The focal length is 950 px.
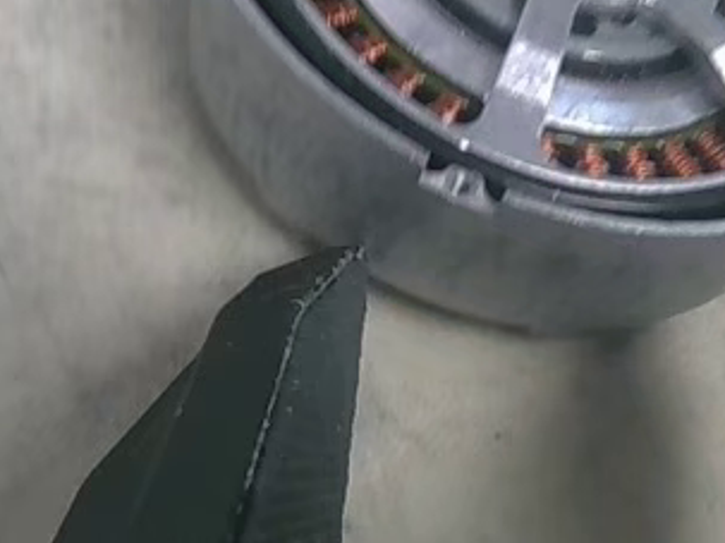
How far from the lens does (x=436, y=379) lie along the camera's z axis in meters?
0.113

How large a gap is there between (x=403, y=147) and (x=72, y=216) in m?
0.044

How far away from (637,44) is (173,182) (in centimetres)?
5.8

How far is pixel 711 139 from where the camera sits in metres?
0.104

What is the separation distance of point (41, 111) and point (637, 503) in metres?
0.085

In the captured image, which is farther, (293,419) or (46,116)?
(46,116)

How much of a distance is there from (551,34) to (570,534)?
0.185 ft

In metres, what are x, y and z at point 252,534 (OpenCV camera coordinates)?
(-0.007, 0.018, 0.067)

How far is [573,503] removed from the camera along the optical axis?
109 mm

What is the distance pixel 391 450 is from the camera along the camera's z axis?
0.109 m

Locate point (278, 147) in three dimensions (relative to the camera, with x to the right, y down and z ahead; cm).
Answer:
(-0.9, -1.3, 10.2)

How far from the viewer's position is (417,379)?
11.3 centimetres

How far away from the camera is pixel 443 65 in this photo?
0.328 feet

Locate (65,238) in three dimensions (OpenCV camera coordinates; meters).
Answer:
(-0.033, -0.004, 0.112)

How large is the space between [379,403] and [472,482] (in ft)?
0.045

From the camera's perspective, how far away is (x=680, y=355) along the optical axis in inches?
4.74

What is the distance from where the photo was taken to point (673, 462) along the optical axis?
114 millimetres

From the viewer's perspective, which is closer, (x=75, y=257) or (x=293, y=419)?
(x=293, y=419)

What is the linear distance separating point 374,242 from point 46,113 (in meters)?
0.045

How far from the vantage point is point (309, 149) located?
99 mm
